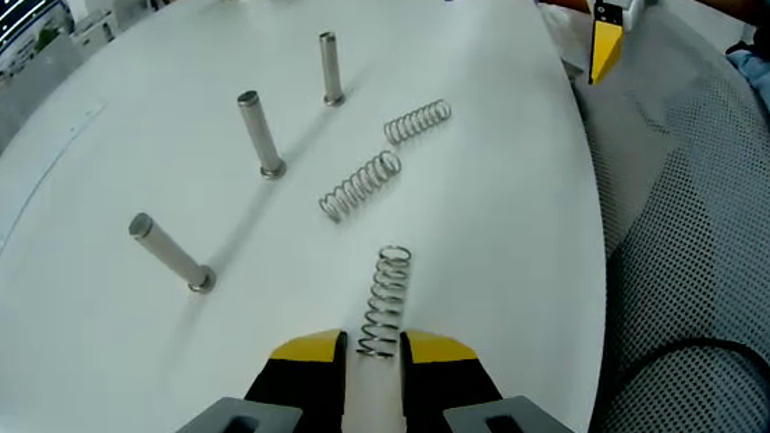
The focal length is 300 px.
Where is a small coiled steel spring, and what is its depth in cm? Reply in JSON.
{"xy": [383, 318], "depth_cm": 13.0}
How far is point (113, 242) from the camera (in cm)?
15.6
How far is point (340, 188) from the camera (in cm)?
16.3
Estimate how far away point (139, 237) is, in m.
0.092
